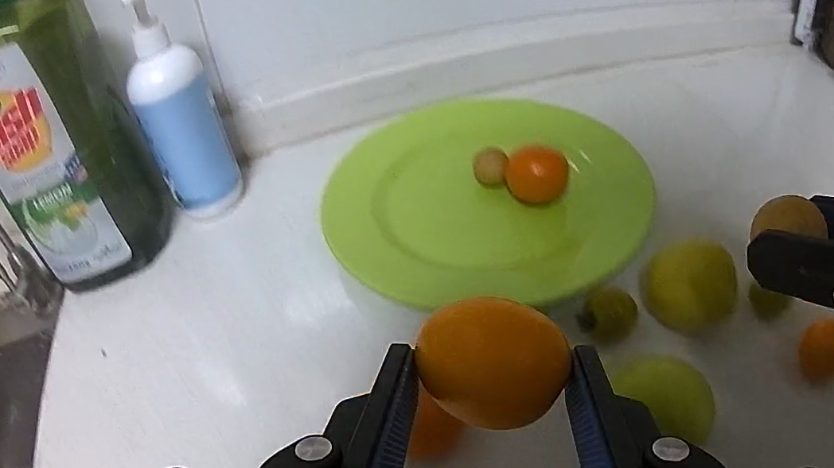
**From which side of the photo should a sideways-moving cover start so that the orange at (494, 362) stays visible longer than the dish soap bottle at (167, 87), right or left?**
left

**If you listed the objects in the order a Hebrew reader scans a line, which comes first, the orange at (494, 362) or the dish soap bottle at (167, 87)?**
the orange

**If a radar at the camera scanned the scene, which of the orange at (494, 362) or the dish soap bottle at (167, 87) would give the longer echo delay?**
the dish soap bottle

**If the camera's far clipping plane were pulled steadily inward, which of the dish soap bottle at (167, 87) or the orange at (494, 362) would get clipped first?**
the dish soap bottle

